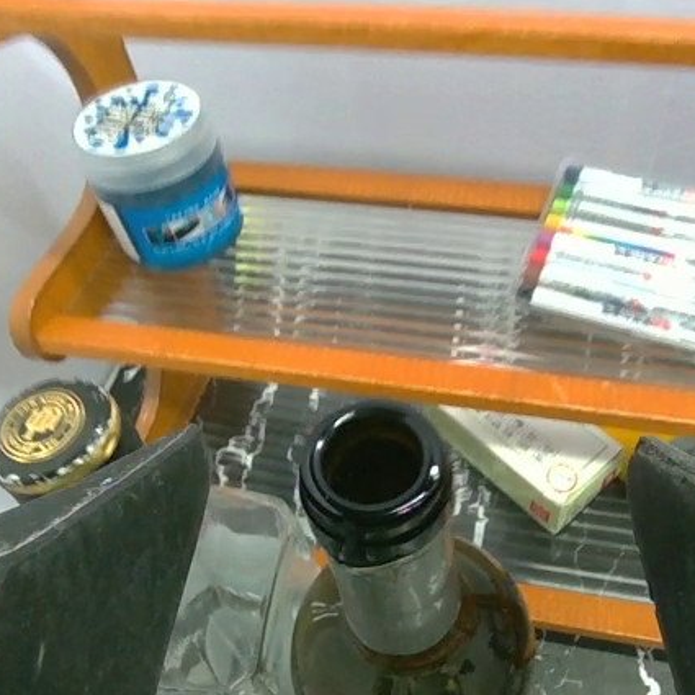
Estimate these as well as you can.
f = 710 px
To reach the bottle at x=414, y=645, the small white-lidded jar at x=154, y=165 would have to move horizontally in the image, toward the right.
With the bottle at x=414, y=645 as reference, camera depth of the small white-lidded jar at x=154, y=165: farther.
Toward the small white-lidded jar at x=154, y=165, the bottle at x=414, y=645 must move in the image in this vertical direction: up.
